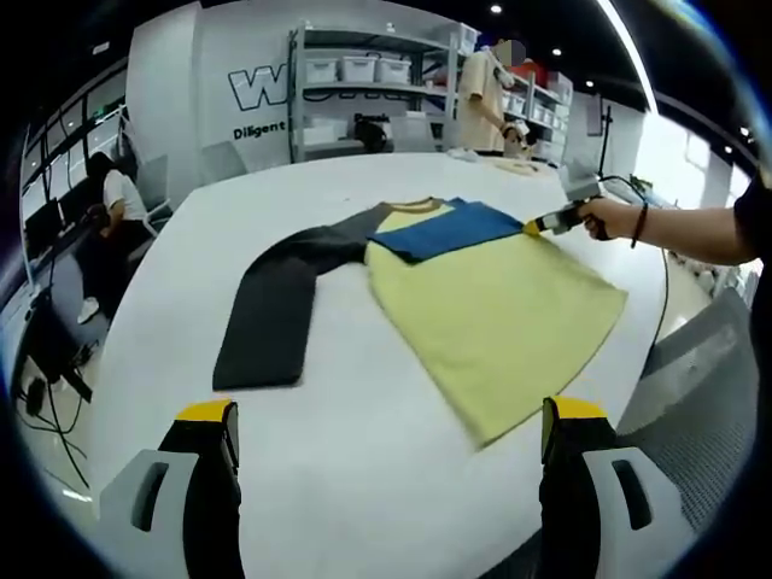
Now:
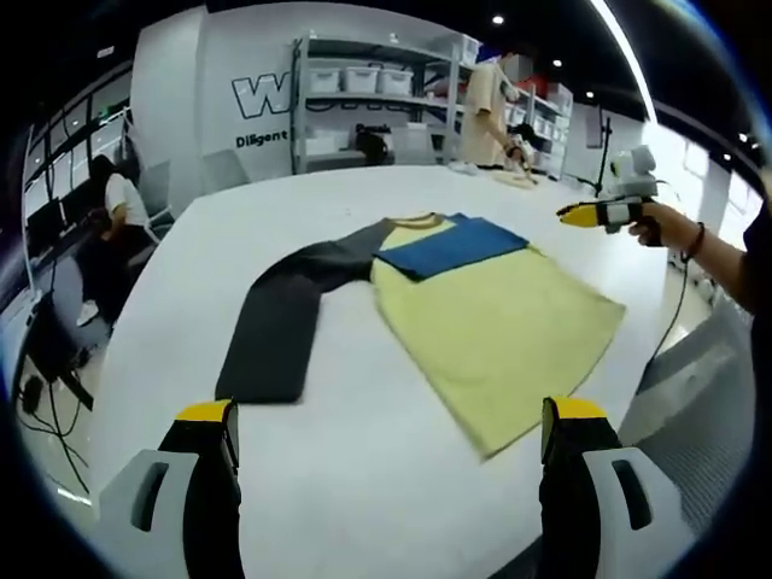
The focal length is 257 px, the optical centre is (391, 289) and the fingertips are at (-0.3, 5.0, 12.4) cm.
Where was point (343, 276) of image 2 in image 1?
[337, 259]
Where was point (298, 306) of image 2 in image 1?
[294, 290]
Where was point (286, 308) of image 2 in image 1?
[281, 291]
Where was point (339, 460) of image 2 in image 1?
[337, 446]
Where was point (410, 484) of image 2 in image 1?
[406, 474]
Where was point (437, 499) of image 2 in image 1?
[433, 492]
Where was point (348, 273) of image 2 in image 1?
[342, 256]
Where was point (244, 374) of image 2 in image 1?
[241, 360]
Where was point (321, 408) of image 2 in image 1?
[318, 392]
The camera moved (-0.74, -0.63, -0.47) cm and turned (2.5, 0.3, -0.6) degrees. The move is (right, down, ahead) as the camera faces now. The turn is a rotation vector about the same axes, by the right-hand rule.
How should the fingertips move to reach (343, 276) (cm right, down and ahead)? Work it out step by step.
In image 1: (337, 259)
Lens distortion: small
With the camera's turn undone = (337, 259) rotated by (-2.5, -0.3, 0.6) degrees = (336, 270)
Shift in x = 336 - 343 = -7 px, too small to triangulate
Estimated depth: about 33.0 cm
Right of the camera: about -6.3 cm
Down from the camera: about -1.6 cm
Offset = (right, down, depth) - fingertips = (-6.3, -1.6, 33.0) - (-0.3, 5.0, 12.4) = (-6.0, -6.6, 20.6) cm
Would closing now pinch that exact spot? no
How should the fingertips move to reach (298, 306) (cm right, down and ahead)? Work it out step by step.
In image 1: (294, 290)
Lens distortion: small
With the camera's turn undone = (294, 290) rotated by (-2.5, -0.3, 0.6) degrees = (292, 300)
Shift in x = 292 - 298 = -6 px, too small to triangulate
Estimated depth: about 27.8 cm
Right of the camera: about -10.6 cm
Down from the camera: about 2.0 cm
Offset = (right, down, depth) - fingertips = (-10.6, 2.0, 27.8) - (-0.3, 5.0, 12.4) = (-10.3, -3.0, 15.4) cm
Would closing now pinch that exact spot? no
